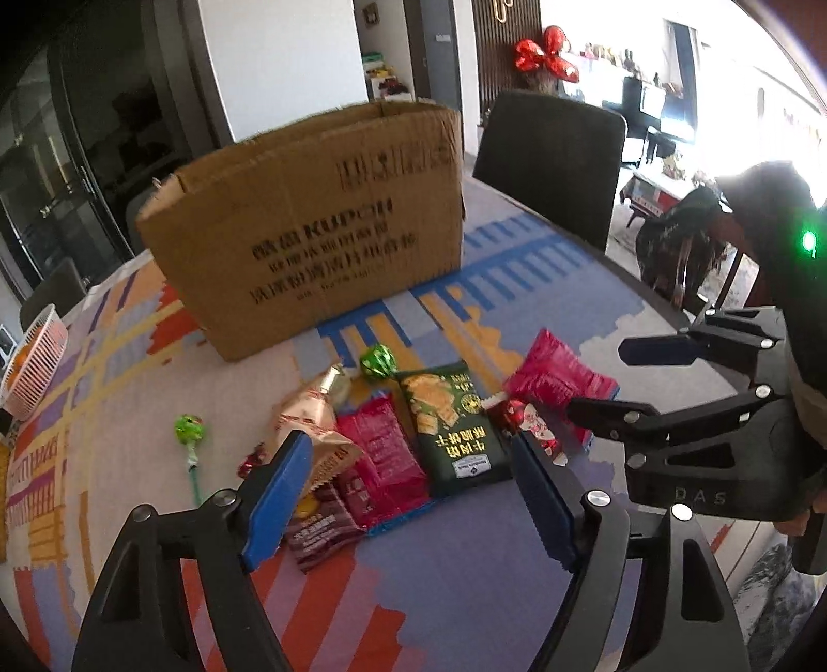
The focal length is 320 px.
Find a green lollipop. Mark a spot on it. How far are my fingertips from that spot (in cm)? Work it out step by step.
Where the fingertips would meet: at (409, 434), depth ≈ 13.1 cm
Green lollipop: at (377, 362), depth ≈ 21.0 cm
Forward = object depth - fingertip depth = 21.0 - 13.1 = 7.9 cm
Right of the fingertips ≈ -2.1 cm
Down from the fingertips ≈ -2.7 cm
Straight-line distance = √(forward² + right² + down²) = √(7.9² + (-2.1)² + (-2.7)²) = 8.6 cm
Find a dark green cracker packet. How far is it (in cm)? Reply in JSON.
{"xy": [460, 453], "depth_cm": 16.7}
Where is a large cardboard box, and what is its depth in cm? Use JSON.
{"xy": [317, 218], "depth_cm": 19.3}
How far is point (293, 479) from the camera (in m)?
0.093
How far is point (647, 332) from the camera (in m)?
0.225
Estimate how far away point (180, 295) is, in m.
0.182
